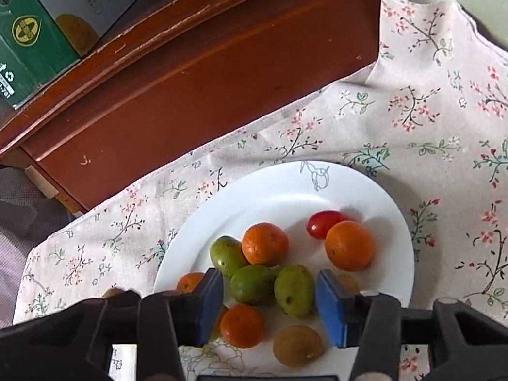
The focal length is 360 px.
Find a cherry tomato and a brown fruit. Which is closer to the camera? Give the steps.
Cherry tomato: pixel (320, 222), depth ≈ 25.1 cm
Brown fruit: pixel (299, 344), depth ≈ 19.7 cm
Depths: 19.7 < 25.1
Closer: brown fruit
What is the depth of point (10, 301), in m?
0.560
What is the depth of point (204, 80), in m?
0.333
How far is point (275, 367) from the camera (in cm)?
21.2
